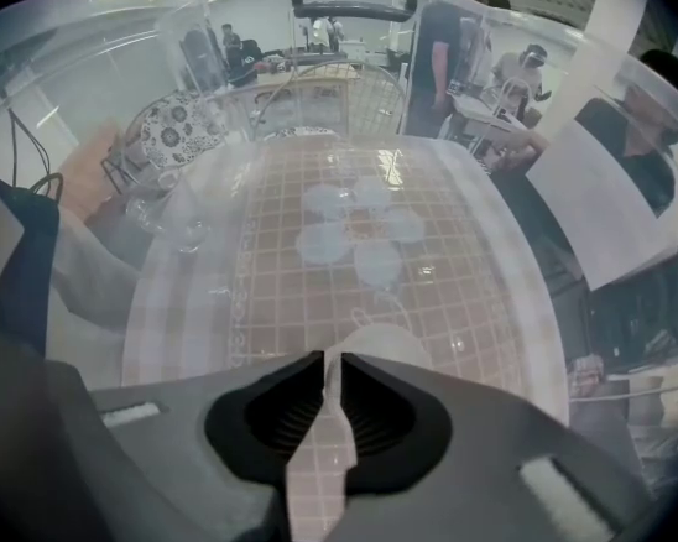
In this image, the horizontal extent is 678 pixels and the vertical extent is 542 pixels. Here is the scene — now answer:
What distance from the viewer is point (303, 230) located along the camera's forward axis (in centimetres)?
24.3

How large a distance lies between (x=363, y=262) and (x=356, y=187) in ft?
0.431

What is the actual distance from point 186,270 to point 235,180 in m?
0.180

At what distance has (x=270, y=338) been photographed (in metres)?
0.189

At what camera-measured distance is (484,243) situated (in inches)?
9.54

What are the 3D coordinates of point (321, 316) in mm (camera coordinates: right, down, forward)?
(-19, 50, 201)

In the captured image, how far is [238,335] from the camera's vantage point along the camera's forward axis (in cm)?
18.8

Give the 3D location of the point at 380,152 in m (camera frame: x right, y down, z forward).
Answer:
(0.081, -0.225, 0.315)

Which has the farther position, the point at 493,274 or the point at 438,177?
the point at 438,177

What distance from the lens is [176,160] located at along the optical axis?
0.567 metres

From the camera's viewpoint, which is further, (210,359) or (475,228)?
(475,228)

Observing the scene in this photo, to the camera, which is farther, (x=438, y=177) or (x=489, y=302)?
(x=438, y=177)

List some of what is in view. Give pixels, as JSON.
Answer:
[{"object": "clear cup", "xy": [385, 347]}]

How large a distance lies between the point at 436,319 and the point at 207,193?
15.85 inches

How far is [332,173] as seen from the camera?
0.945ft

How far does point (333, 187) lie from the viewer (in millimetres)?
275

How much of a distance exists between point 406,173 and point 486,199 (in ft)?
0.525

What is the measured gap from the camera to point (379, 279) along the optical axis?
0.218 meters
